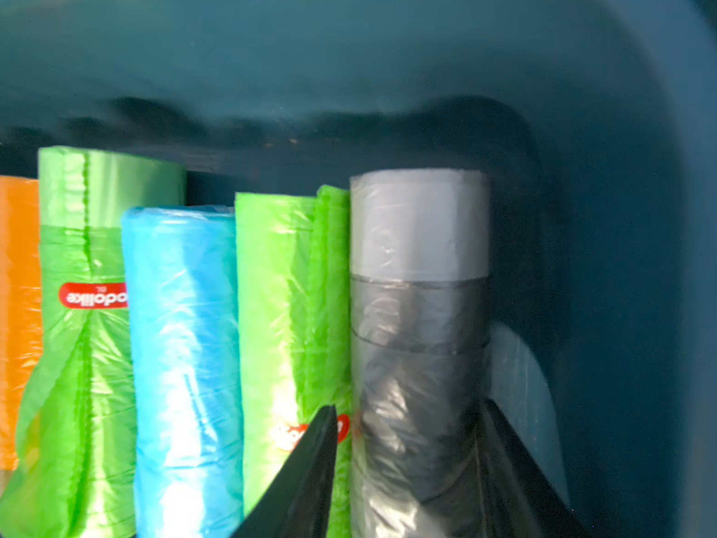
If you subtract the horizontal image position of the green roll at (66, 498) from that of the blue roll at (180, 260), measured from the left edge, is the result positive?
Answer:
yes
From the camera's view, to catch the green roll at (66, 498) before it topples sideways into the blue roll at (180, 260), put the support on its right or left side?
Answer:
right
